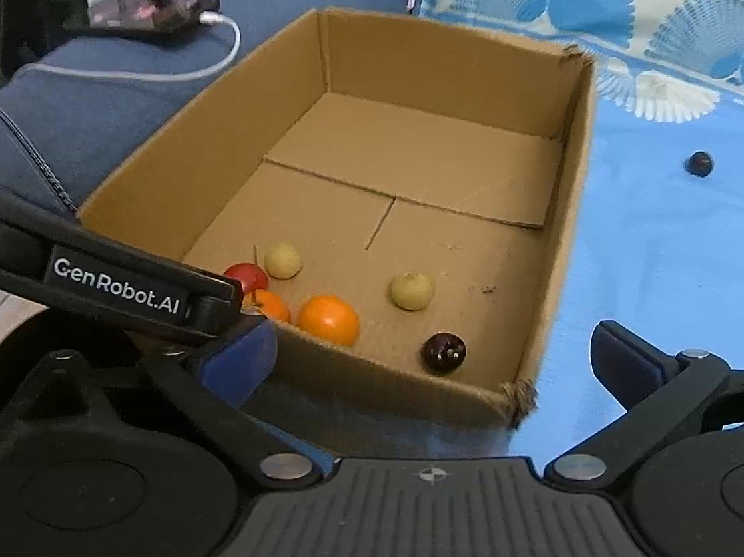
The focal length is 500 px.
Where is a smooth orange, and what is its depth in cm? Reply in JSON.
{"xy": [326, 317], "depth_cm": 29.1}
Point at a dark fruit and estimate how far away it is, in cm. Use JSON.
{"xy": [444, 349], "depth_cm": 29.2}
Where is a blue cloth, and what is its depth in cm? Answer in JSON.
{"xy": [85, 127], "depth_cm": 29.6}
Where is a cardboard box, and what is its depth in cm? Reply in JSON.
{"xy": [389, 146], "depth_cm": 47.5}
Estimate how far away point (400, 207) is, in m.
0.418
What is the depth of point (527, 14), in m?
0.690
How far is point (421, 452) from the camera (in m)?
0.241
